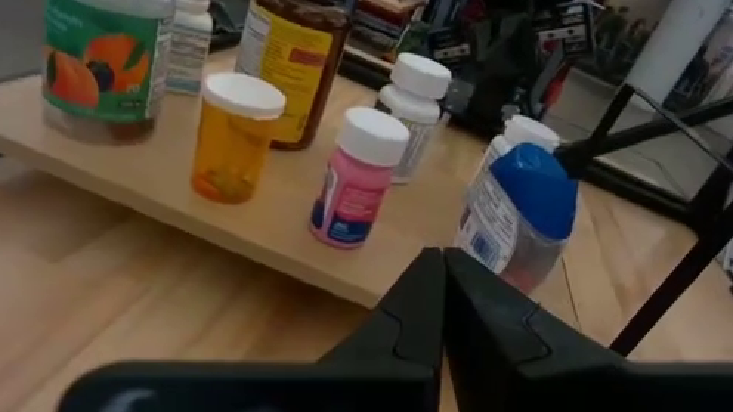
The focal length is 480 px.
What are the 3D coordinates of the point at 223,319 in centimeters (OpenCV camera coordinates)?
(-8.0, 6.4, 27.9)

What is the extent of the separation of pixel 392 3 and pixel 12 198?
2087 mm

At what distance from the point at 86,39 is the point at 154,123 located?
6.9 cm

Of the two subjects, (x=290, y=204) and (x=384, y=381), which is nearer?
(x=384, y=381)

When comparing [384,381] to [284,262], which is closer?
[384,381]

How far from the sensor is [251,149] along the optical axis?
278mm

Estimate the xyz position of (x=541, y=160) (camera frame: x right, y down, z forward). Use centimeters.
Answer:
(10.1, -2.6, 26.8)

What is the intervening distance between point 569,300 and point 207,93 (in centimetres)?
33.6

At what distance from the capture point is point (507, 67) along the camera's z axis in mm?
502

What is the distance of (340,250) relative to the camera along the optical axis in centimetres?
29.2

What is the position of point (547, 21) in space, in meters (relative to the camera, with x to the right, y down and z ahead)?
(0.194, -0.198, 0.491)

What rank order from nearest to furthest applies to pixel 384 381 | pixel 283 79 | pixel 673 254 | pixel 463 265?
pixel 384 381 → pixel 463 265 → pixel 283 79 → pixel 673 254

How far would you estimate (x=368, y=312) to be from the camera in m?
0.318

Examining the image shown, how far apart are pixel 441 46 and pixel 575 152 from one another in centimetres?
27.2

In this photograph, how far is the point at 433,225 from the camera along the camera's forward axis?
0.350 m

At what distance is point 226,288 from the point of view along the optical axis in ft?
0.978

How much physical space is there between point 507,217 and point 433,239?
0.075 m

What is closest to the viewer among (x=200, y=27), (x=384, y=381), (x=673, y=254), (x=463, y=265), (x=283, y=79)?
(x=384, y=381)

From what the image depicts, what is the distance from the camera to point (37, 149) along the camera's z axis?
10.94 inches

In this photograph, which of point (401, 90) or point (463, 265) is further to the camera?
point (401, 90)

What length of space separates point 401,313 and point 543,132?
1.063 ft

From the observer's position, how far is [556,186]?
25.6cm

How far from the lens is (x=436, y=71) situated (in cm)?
34.7
